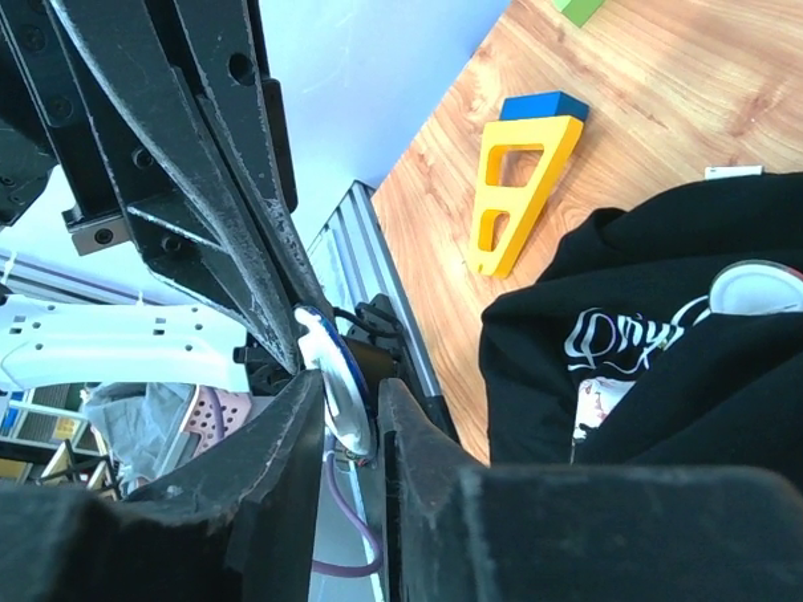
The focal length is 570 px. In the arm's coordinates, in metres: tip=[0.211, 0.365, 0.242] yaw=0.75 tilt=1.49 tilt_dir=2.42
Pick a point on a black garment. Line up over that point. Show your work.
Black garment: pixel (799, 394)
Spot straight below the gripper: (621, 469)
Offset right in the image ≈ 0.058 m
Offset up in the image ≈ 0.014 m
Image right, in the arm's axes = (cos(yaw), sin(yaw)) = (cos(0.75), sin(0.75)) = (0.732, 0.682)
Image up, in the arm's axes = (-sin(yaw), cos(yaw)) = (-0.682, 0.732)
Move = offset right × image right + offset up × image up = 0.058 × (0.732, 0.682) + 0.014 × (-0.682, 0.732) = (0.033, 0.050) m
Target = tip + move = (0.211, 0.365) + (0.033, 0.050) = (0.244, 0.415) m
Distance to move = √(0.033² + 0.050²) = 0.060 m
Lined up already (within 0.02 m)? 0.060 ≥ 0.02, so no
